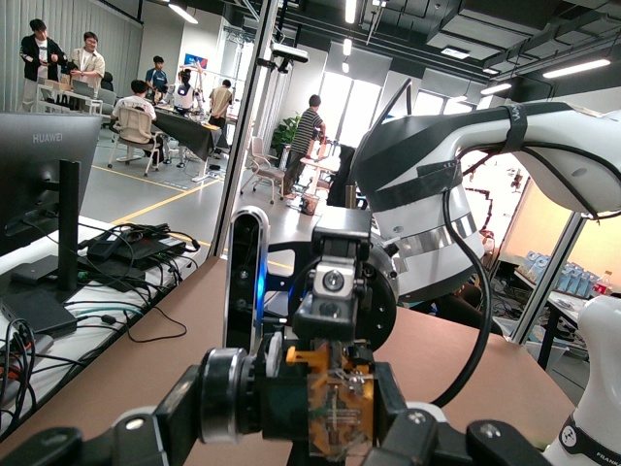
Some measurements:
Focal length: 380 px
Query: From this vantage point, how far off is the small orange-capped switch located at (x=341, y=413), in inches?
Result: 5.1 inches
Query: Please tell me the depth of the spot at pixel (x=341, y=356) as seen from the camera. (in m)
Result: 0.141 metres
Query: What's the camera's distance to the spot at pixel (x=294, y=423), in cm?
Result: 13.0 centimetres
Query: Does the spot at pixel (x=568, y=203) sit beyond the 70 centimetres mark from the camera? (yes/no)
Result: no
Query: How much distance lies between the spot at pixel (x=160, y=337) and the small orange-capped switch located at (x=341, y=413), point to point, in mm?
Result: 855 millimetres
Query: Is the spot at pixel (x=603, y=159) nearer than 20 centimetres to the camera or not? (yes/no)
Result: no
